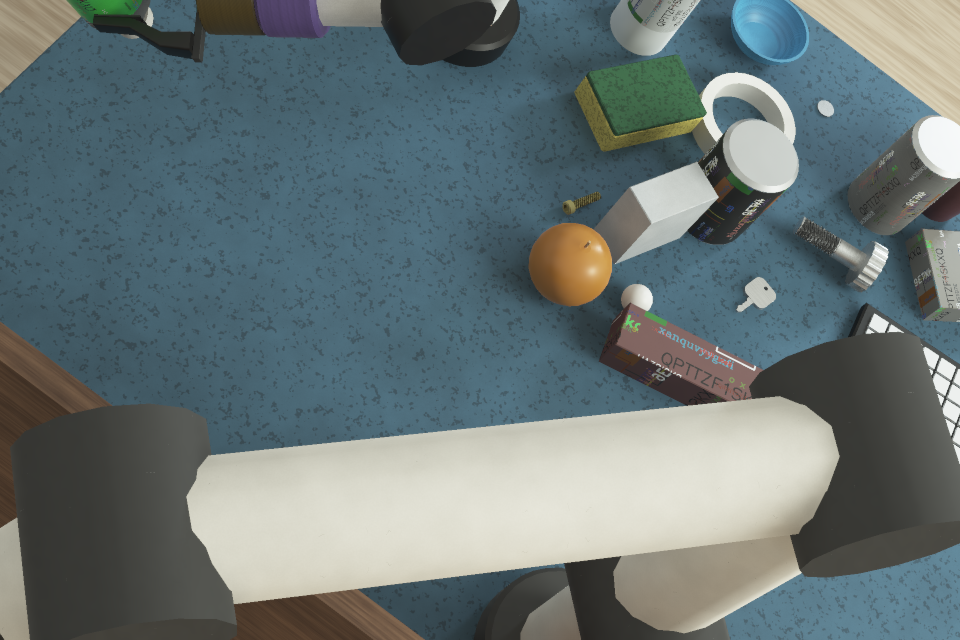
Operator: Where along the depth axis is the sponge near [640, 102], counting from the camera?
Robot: approx. 60.9 inches
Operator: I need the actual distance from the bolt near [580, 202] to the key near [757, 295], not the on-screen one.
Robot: approx. 7.3 inches
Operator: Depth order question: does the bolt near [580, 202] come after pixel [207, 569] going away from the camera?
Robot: yes
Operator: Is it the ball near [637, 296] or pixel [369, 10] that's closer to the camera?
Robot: pixel [369, 10]
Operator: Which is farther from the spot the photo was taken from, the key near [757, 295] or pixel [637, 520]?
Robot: the key near [757, 295]
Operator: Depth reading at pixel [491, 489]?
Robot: approx. 33.3 inches
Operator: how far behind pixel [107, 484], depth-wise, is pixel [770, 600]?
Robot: approx. 24.3 inches
